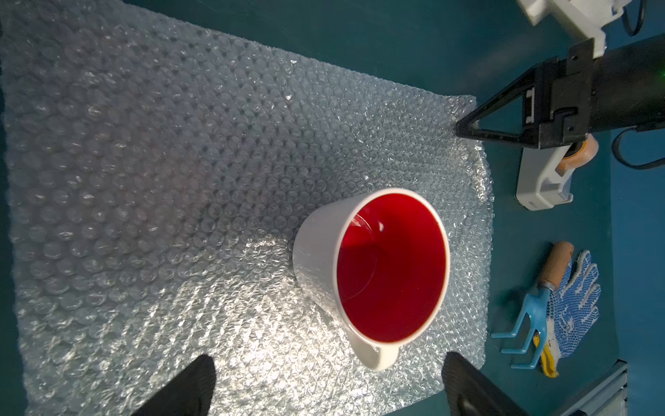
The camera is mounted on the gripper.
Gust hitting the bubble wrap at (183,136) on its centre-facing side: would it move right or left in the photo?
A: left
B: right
A: left

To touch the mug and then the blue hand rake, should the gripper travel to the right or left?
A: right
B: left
A: right

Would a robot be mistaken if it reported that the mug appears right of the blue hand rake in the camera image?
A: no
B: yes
B: yes

